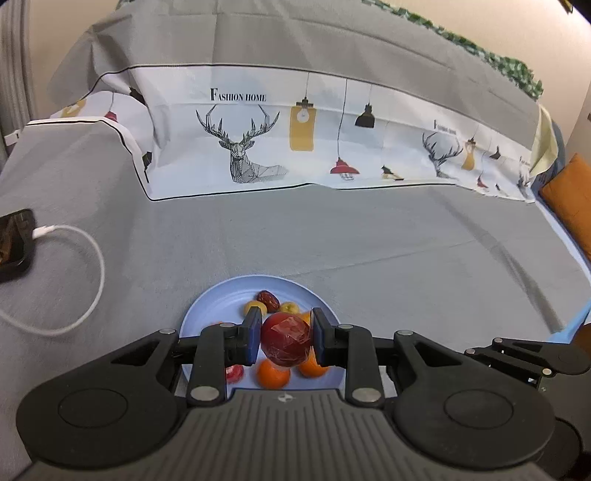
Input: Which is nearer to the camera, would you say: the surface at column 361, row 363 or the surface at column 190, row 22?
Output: The surface at column 361, row 363.
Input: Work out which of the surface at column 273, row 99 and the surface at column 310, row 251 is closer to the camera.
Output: The surface at column 310, row 251.
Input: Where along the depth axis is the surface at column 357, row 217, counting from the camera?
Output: Approx. 53 cm.
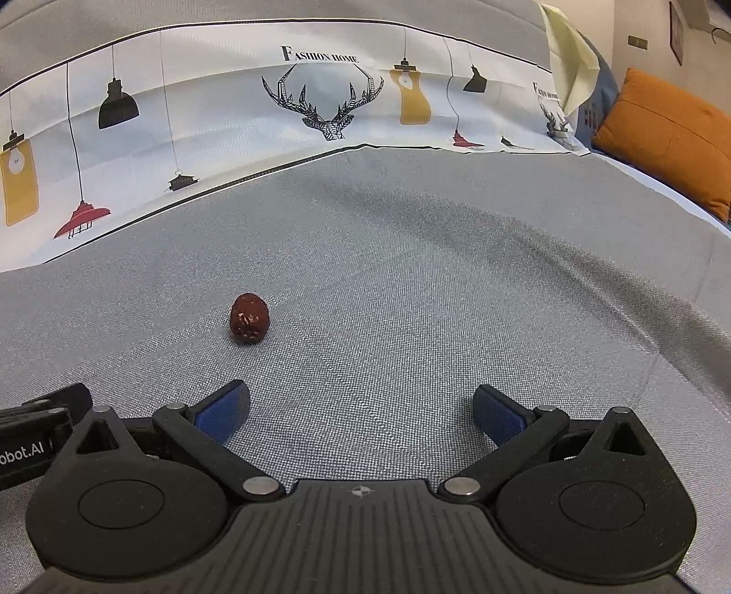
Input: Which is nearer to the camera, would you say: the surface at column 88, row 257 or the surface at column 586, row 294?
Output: The surface at column 586, row 294.
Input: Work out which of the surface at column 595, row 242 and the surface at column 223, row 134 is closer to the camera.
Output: The surface at column 595, row 242.
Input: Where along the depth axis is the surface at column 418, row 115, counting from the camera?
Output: Approx. 51 cm.
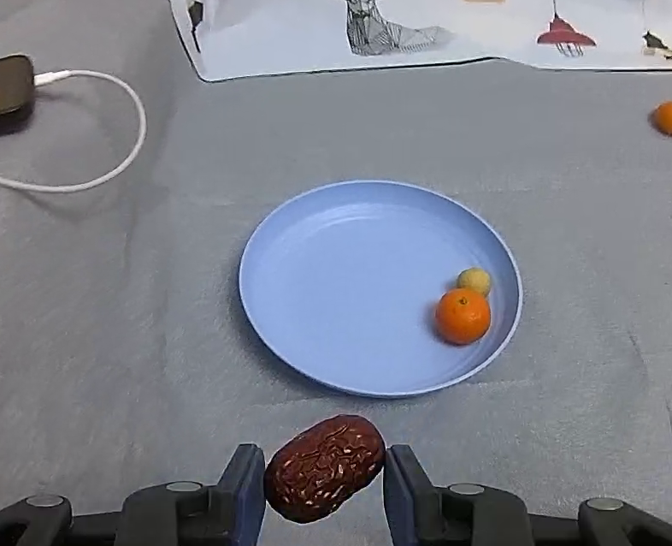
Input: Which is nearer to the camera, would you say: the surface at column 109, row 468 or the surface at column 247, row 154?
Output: The surface at column 109, row 468.
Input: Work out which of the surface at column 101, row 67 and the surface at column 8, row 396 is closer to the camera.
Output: The surface at column 8, row 396.
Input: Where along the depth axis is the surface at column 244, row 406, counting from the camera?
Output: Approx. 40 cm.
